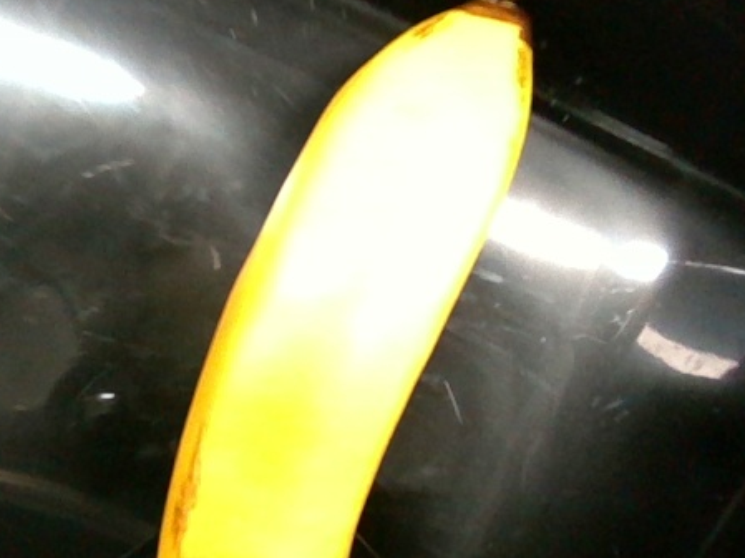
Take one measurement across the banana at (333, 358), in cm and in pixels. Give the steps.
Real size: about 3.5 cm
Opposite edges: (219, 324), (413, 383)
Size in pixels = sqrt((413 - 219)^2 + (383 - 324)^2) = 203 px
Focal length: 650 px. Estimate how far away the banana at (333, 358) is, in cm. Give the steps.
Distance from the camera = focal length * real size / size in pixels = 650 * 3.5 / 203 = 11.2 cm
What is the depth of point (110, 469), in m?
0.158
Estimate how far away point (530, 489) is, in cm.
15.6
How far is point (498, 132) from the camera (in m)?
0.103
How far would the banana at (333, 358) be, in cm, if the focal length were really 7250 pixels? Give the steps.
Distance from the camera = focal length * real size / size in pixels = 7250 * 3.5 / 203 = 125.0 cm
